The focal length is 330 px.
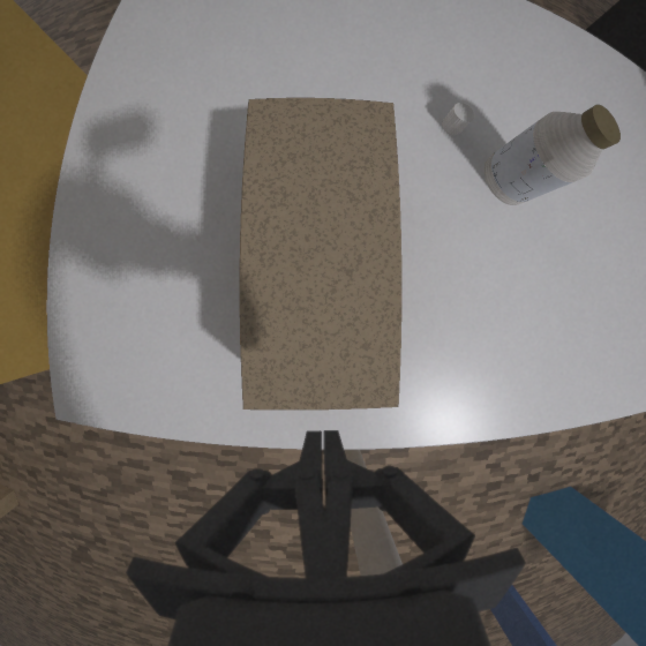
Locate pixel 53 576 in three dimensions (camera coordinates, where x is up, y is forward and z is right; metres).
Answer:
(-1.629, 1.180, -1.733)

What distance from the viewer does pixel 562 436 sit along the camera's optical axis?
1258 millimetres

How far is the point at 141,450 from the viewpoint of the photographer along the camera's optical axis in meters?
1.155

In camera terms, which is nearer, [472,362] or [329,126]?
[329,126]

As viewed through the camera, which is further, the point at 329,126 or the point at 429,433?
the point at 429,433

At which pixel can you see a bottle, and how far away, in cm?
[550, 155], 18.0 cm

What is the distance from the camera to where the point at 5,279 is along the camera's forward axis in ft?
1.200

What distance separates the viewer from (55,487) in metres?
1.144

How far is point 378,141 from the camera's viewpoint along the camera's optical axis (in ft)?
0.591

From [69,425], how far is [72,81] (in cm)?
133.6

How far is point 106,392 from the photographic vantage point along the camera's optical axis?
0.883 feet

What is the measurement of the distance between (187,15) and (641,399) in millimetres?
763

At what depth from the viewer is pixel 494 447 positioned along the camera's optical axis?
4.049ft

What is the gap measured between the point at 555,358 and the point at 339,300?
0.263m

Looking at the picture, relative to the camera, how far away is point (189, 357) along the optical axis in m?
0.271

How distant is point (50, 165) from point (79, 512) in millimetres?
1609

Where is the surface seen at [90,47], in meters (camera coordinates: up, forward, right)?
(1.425, 0.993, -1.204)

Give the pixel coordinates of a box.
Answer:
(320, 255)

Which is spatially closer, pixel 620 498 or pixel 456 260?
pixel 456 260
